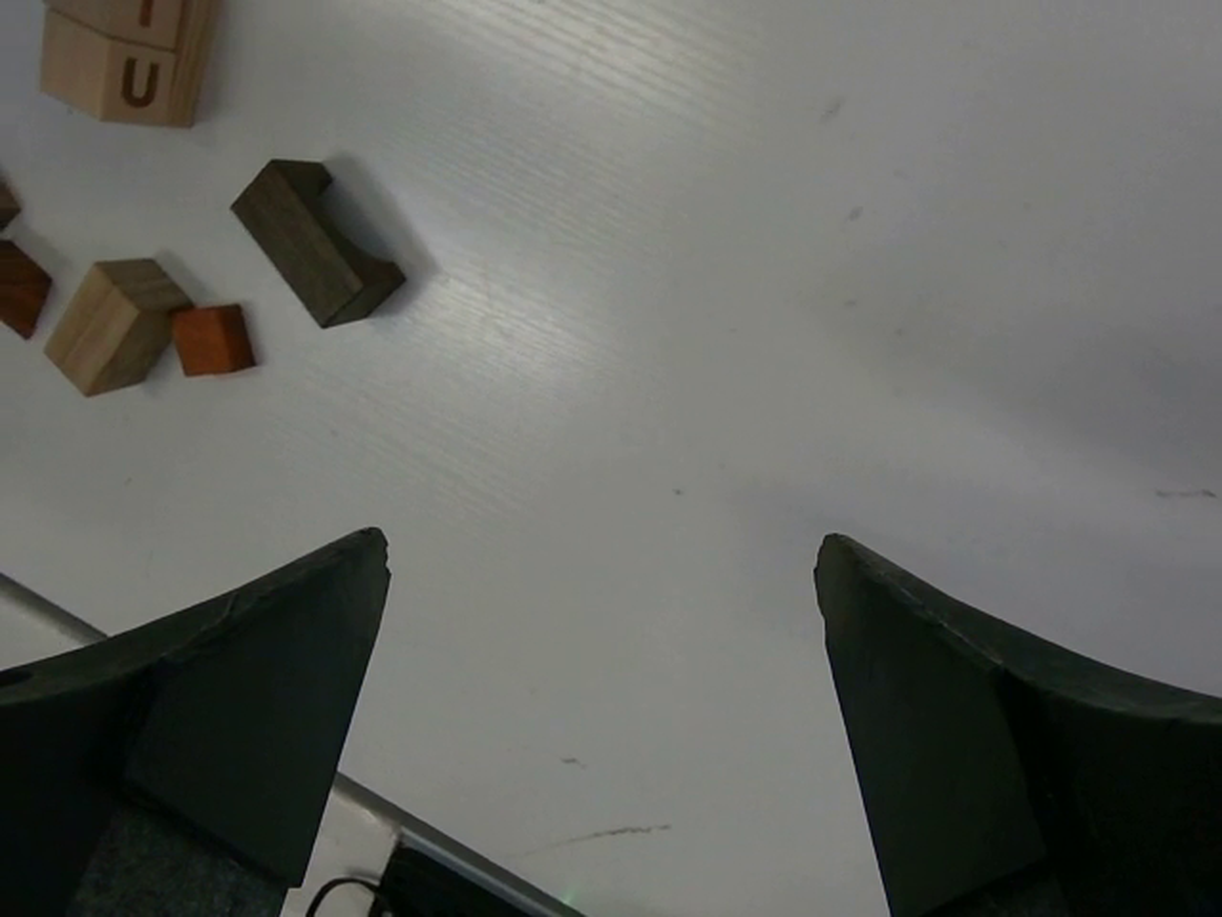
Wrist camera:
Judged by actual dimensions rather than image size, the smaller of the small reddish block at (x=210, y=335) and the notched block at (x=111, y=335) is the small reddish block.
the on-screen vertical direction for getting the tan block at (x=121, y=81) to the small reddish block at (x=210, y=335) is down
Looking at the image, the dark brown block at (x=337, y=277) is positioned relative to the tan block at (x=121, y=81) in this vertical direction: down.
